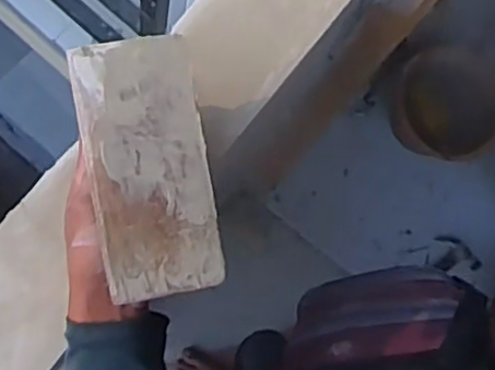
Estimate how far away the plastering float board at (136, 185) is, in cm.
49.5
